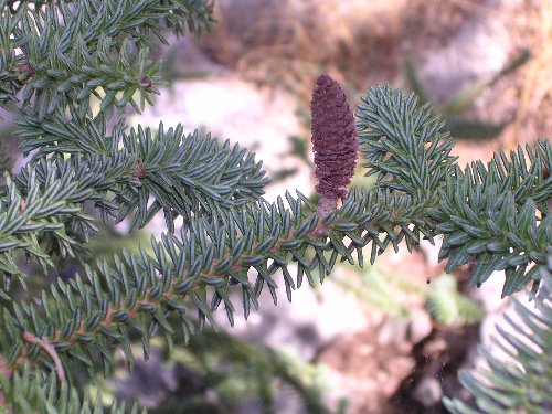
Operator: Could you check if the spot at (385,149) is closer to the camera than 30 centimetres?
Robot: no
